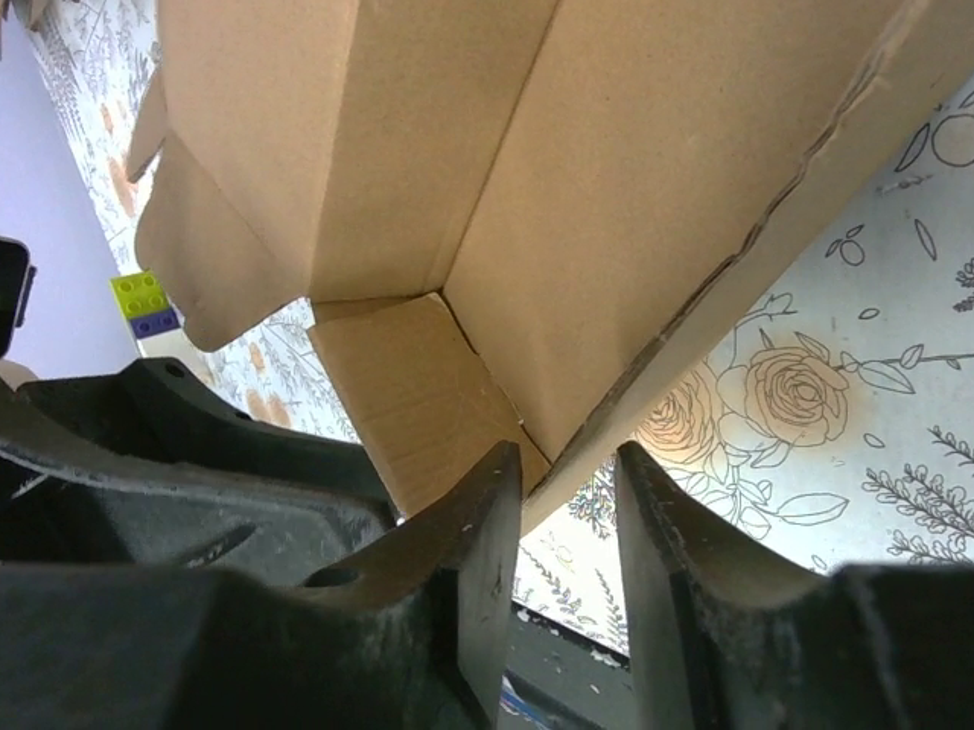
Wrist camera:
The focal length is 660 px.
[request] Does the box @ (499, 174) lie on the left-hand or right-hand side of the gripper?
[reply] That's left.
[request] What's the remaining forward stroke to the box in centimetres?
[reply] Close to 8.1 centimetres.
